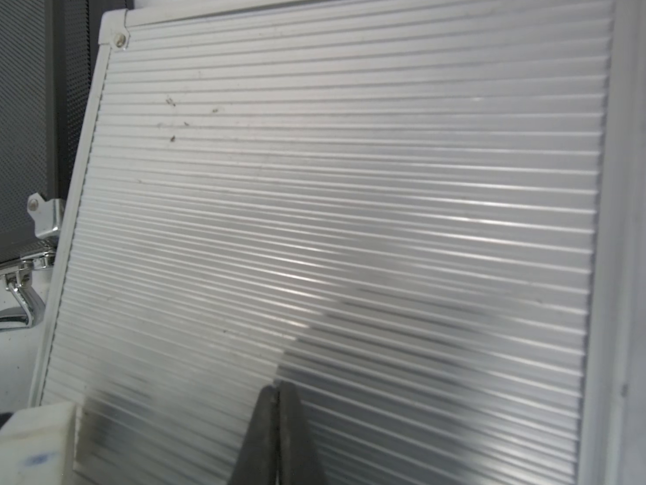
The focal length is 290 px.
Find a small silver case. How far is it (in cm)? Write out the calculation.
Position in the image: (323, 177)
Edges: (61, 234), (595, 234)
Apparent size = 595 - 61 = 534 px
Actual size: about 19.9 cm
Depth = focal length * actual size / apparent size = 290 * 19.9 / 534 = 10.8 cm
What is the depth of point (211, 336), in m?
0.11
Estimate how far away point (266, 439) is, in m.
0.07
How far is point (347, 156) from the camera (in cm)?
10.2
